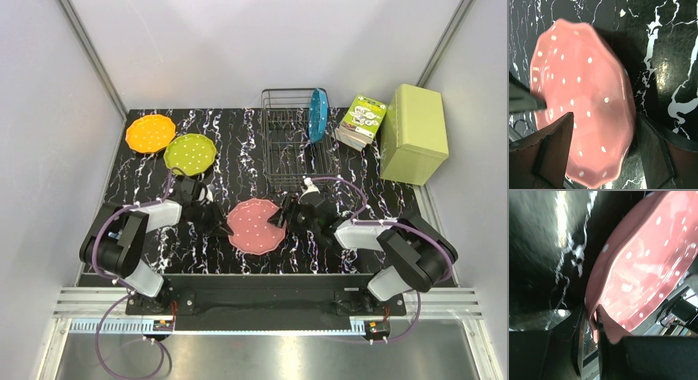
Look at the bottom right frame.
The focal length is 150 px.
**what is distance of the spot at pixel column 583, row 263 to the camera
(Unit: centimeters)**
Approx. 11.6 centimeters.

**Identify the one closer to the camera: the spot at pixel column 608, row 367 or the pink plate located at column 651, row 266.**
The spot at pixel column 608, row 367.

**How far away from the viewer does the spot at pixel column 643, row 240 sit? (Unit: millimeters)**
Approx. 142 millimeters.

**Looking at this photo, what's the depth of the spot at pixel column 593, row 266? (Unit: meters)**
Approx. 0.126 meters.

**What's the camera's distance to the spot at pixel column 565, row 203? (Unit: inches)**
Approx. 3.1 inches.

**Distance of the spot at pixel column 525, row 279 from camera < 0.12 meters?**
Yes.

